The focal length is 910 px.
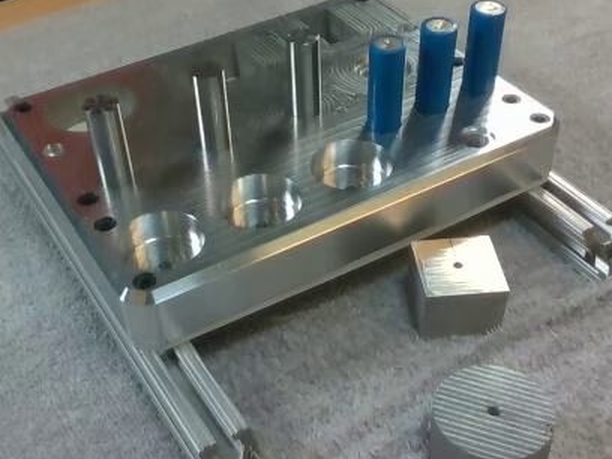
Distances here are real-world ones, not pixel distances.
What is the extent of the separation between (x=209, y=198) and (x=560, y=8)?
36.8cm

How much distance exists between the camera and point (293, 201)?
1.435 ft

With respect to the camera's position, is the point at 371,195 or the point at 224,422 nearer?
the point at 224,422

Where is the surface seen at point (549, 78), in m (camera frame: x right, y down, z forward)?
(0.160, -0.099, 0.614)

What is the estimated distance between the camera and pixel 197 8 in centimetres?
70.8

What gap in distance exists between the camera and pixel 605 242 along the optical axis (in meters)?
0.466

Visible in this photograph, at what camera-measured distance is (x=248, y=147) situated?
1.535ft

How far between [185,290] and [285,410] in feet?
0.236

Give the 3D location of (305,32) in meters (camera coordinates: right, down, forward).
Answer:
(0.000, -0.099, 0.467)

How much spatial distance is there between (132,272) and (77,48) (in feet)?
1.045

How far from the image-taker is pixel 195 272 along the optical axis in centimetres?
40.1

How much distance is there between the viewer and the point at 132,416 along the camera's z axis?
0.410 metres

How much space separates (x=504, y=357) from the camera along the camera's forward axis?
0.430m

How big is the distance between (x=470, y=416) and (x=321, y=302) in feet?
0.376

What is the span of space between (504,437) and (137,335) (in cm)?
16.3

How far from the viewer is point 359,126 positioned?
47.8 centimetres

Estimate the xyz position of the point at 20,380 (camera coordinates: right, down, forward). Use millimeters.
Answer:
(-135, 71, 428)

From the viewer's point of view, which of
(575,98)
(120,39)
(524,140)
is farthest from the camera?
(120,39)

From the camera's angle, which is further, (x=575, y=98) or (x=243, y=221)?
(x=575, y=98)

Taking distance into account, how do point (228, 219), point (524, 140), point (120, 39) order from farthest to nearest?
point (120, 39) > point (524, 140) > point (228, 219)

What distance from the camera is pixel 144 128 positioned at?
1.588 feet

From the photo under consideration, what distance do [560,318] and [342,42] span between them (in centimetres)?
20.7

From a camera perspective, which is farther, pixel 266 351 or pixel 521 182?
pixel 521 182
